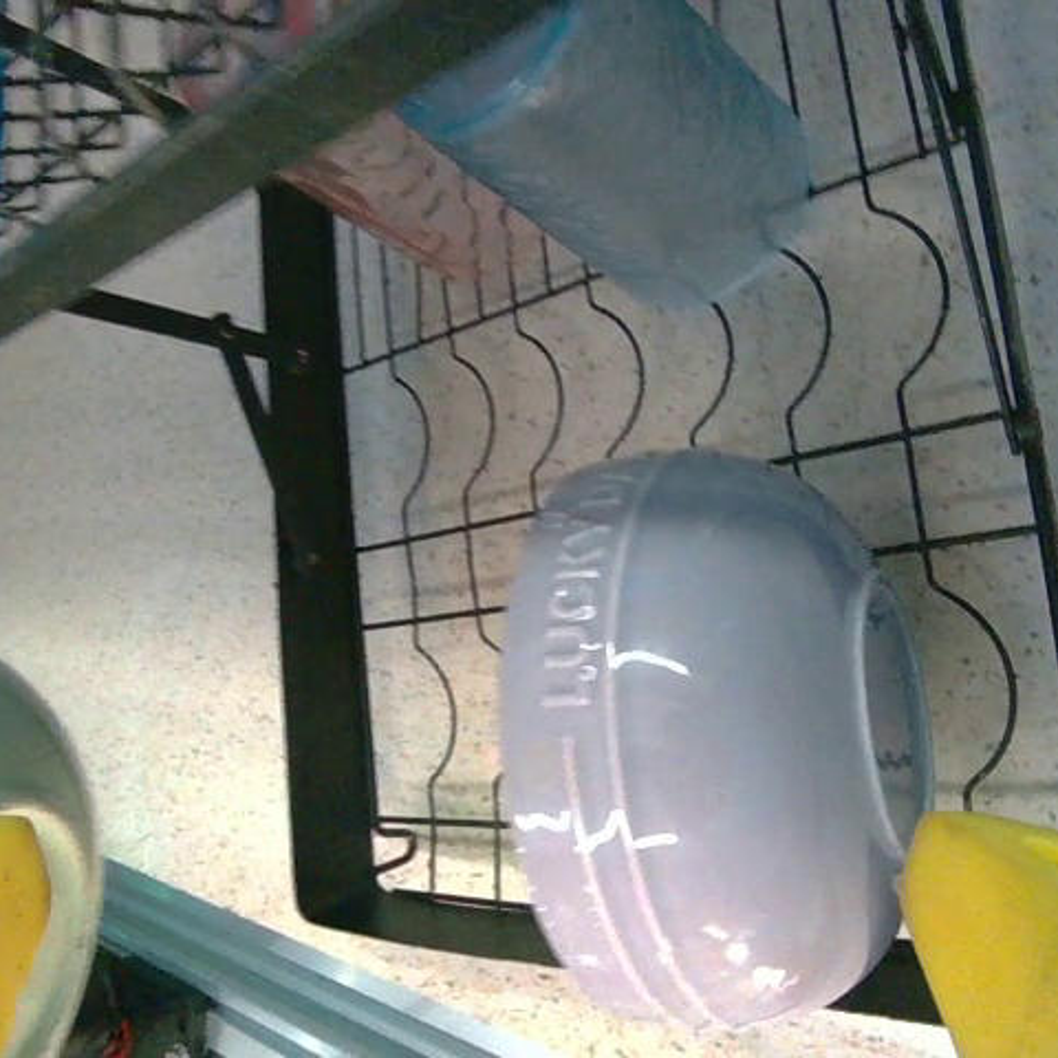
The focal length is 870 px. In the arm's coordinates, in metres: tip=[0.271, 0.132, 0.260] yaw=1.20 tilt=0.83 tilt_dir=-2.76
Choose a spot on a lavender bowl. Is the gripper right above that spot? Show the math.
Lavender bowl: pixel (710, 739)
Where the gripper would land: (772, 748)
Gap right in the image ≈ -0.010 m
Gap up in the image ≈ 0.001 m
Image right, in the arm's axes = (cos(yaw), sin(yaw)) = (cos(1.20), sin(1.20)) = (0.362, 0.932)
Image up, in the arm's axes = (-sin(yaw), cos(yaw)) = (-0.932, 0.362)
Move = gap right * image right + gap up * image up = -0.010 * (0.362, 0.932) + 0.001 * (-0.932, 0.362) = (-0.005, -0.009) m
Goal = tip + move = (0.271, 0.132) + (-0.005, -0.009) = (0.266, 0.123) m
Length of the move = sqrt((-0.005)^2 + (-0.009)^2) = 0.010 m
Lined up (within 0.02 m)? 0.010 < 0.02, so yes
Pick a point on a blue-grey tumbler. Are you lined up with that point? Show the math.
Blue-grey tumbler: pixel (633, 135)
Where the gripper would land: (772, 748)
Gap right in the image ≈ -0.040 m
Gap up in the image ≈ 0.161 m
Image right, in the arm's axes = (cos(yaw), sin(yaw)) = (cos(1.20), sin(1.20)) = (0.362, 0.932)
Image up, in the arm's axes = (-sin(yaw), cos(yaw)) = (-0.932, 0.362)
Move = gap right * image right + gap up * image up = -0.040 * (0.362, 0.932) + 0.161 * (-0.932, 0.362) = (-0.165, 0.021) m
Goal = tip + move = (0.271, 0.132) + (-0.165, 0.021) = (0.106, 0.153) m
Length of the move = sqrt((-0.165)^2 + 0.021^2) = 0.166 m
Lined up (within 0.02 m)? 0.166 >= 0.02, so no
